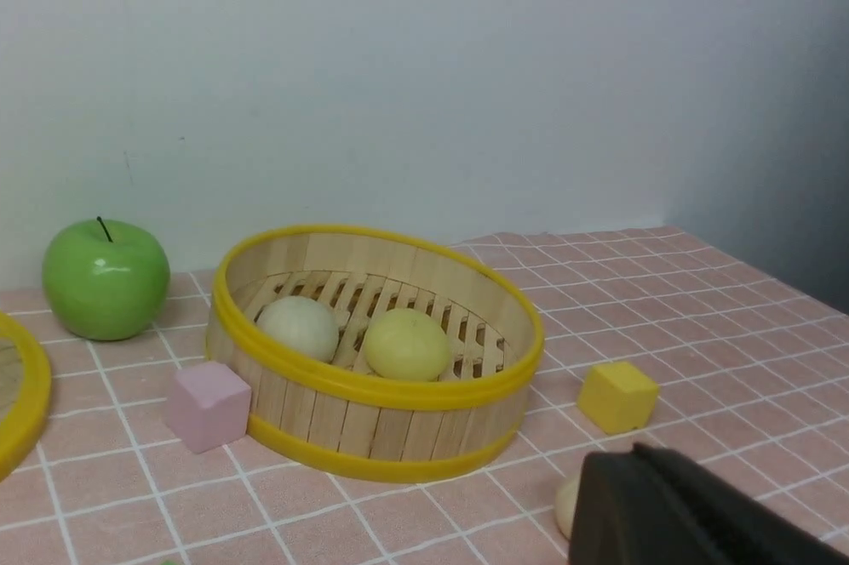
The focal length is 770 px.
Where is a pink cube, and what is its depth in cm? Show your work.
Pixel: (209, 402)
Edge pixels: (165, 420), (250, 390)
Apparent span = sqrt((250 - 165)**2 + (420 - 390)**2) = 90 px
Physical span ~ 5.2 cm
Depth = focal length * physical span / apparent span = 770 * 5.2 / 90 = 44.5 cm
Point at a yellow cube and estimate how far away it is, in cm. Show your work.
Pixel: (617, 398)
Edge pixels: (596, 424), (639, 370)
Apparent span = sqrt((639 - 596)**2 + (424 - 370)**2) = 69 px
Physical span ~ 4.8 cm
Depth = focal length * physical span / apparent span = 770 * 4.8 / 69 = 53.6 cm
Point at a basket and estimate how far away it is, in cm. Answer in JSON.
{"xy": [371, 428], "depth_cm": 42.1}
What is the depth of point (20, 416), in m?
0.40
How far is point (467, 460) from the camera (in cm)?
45.6
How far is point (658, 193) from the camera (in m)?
0.95
